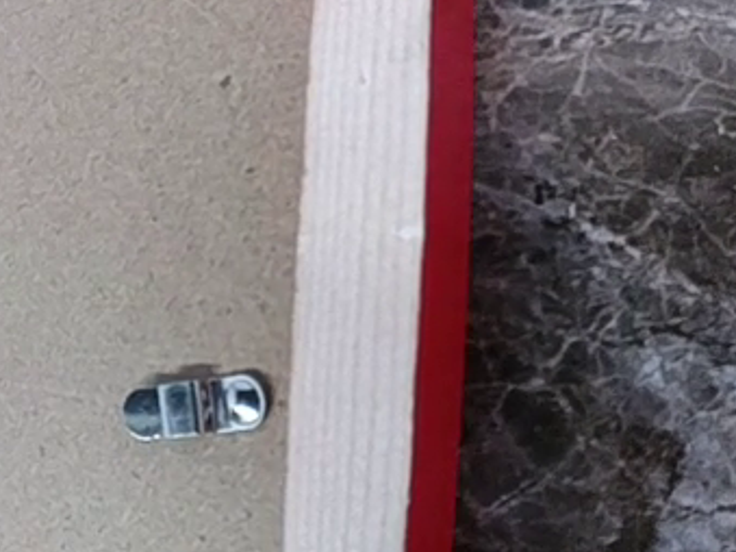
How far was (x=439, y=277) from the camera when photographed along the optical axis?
0.090 metres

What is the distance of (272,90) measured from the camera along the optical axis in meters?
0.108

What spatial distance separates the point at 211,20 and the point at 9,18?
55 millimetres

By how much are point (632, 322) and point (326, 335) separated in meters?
0.039

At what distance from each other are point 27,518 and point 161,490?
35 millimetres

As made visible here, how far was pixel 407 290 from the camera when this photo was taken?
0.279 ft

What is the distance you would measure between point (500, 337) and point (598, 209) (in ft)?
0.071

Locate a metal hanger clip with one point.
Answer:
(196, 407)

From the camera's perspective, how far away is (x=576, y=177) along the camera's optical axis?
97 millimetres

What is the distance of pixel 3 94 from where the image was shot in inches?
5.28

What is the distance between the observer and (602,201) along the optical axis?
9.5 centimetres

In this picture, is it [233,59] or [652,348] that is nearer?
[652,348]

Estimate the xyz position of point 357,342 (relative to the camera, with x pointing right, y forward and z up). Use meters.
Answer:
(-0.001, 0.087, -0.008)

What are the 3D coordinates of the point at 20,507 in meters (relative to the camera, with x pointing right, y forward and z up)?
(-0.065, 0.123, -0.042)

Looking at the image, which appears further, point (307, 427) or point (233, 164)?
point (233, 164)

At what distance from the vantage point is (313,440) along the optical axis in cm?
8.8

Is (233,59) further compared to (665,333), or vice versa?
(233,59)

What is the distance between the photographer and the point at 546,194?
0.323ft
